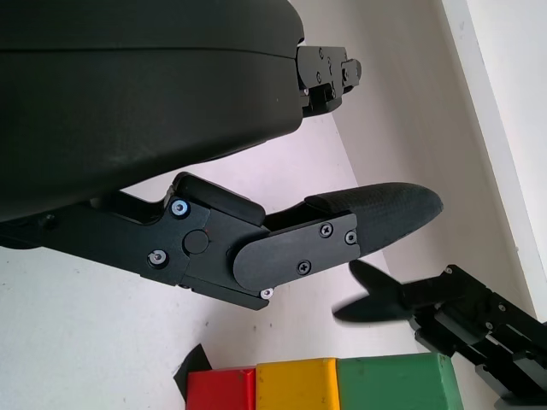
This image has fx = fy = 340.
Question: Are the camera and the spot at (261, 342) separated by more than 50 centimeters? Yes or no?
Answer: no

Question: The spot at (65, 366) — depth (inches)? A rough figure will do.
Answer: Somewhere near 6 inches.

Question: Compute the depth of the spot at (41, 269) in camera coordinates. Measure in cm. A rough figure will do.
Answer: Estimated at 15 centimeters.

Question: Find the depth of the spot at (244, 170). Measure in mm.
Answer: Around 305 millimeters.

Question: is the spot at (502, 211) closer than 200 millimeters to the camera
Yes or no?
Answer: no

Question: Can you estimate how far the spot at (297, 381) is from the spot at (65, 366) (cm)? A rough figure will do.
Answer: approx 11 centimeters

